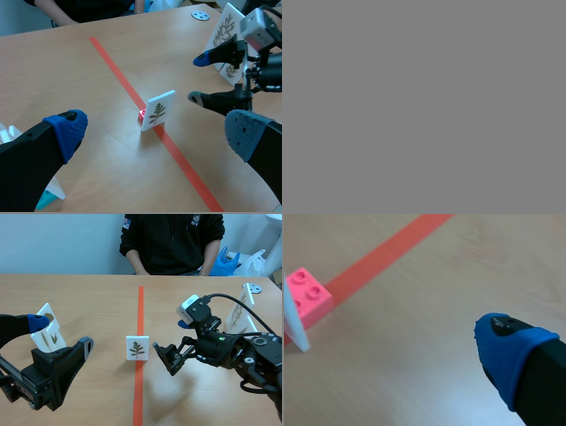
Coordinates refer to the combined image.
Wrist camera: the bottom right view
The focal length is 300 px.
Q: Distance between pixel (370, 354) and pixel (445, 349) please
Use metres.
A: Pixel (370, 354) and pixel (445, 349) sit about 0.056 metres from each other.
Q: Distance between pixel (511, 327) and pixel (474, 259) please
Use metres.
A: Pixel (511, 327) and pixel (474, 259) sit about 0.181 metres from each other.
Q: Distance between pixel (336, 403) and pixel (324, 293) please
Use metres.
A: Pixel (336, 403) and pixel (324, 293) sit about 0.077 metres from each other.
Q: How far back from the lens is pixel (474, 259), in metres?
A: Along the camera's viewing axis, pixel (474, 259) is 0.271 metres out.
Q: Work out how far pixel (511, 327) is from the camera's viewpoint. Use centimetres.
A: The range from the camera to pixel (511, 327) is 9.9 centimetres.
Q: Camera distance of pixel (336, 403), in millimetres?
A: The distance from the camera to pixel (336, 403) is 193 millimetres.
